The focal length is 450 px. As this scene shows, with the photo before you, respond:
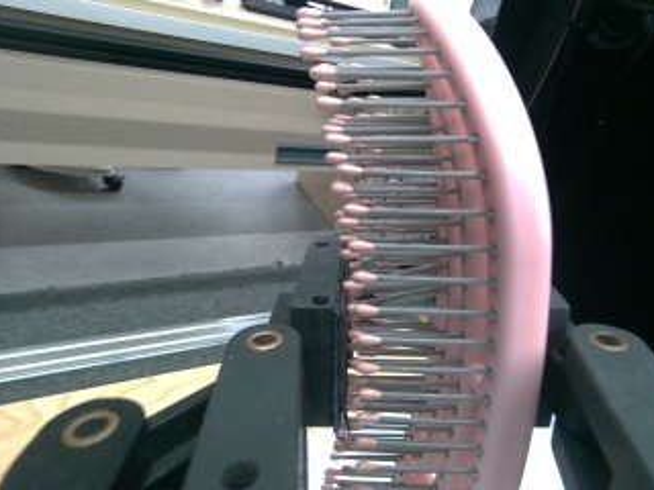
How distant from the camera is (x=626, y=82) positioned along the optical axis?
1.125 m

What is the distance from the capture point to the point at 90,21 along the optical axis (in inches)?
38.43

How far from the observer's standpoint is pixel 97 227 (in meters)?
1.510

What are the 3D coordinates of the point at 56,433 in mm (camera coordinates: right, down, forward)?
(-35, 25, 60)

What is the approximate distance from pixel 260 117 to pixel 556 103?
84.2 cm

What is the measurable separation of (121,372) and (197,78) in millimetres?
751

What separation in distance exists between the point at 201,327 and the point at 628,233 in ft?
3.926

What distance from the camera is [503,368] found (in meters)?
0.073

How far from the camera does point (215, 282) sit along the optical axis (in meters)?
1.407

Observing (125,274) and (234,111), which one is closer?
(234,111)

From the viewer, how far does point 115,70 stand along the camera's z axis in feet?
3.559

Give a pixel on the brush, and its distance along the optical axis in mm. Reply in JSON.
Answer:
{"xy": [511, 254], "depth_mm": 71}

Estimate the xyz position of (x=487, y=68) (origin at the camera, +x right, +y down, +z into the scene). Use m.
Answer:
(0.028, -0.031, 0.074)

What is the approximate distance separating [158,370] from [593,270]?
1224mm

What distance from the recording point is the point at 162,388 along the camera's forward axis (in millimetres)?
353

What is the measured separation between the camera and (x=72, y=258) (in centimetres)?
136.9

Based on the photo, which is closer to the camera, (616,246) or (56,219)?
(616,246)
